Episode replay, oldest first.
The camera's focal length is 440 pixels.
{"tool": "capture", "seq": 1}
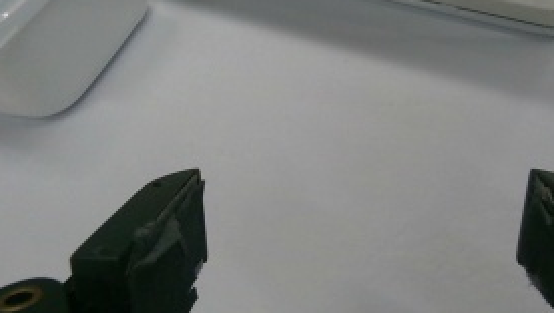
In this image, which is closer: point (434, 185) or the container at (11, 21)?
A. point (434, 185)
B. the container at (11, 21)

A.

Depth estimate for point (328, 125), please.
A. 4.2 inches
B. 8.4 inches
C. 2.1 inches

B.

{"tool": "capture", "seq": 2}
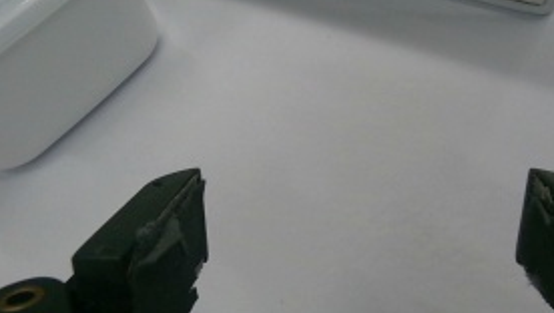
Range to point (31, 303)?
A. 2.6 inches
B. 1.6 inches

A.

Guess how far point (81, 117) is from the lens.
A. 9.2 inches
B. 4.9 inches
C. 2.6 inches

A.

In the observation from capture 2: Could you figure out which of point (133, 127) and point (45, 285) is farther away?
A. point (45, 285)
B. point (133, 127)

B.

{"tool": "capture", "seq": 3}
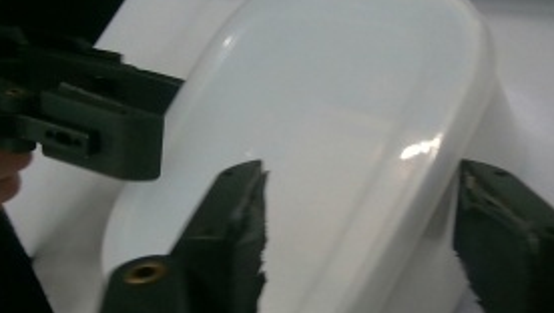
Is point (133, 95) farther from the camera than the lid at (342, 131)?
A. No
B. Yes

B.

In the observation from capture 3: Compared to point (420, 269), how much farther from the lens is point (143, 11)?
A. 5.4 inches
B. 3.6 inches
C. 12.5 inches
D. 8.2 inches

C.

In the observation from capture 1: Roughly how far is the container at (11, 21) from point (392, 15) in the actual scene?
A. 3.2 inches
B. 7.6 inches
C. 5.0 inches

B.

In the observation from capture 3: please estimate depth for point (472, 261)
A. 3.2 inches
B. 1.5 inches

A.

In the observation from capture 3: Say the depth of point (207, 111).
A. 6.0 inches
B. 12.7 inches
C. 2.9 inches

A.

